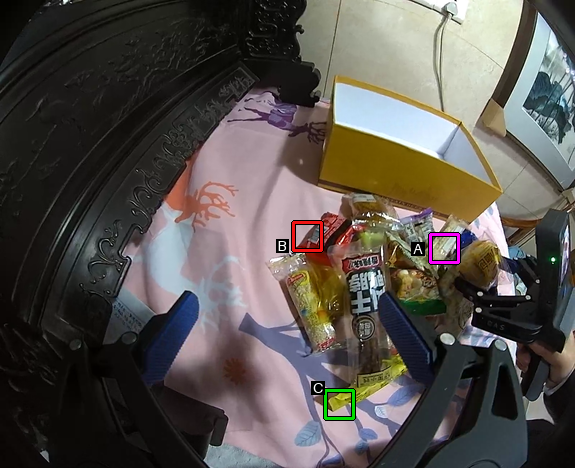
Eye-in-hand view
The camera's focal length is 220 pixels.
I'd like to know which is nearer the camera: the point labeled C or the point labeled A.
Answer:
The point labeled C.
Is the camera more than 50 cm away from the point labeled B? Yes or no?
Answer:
No.
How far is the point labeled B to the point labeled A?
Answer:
Around 19.1 cm.
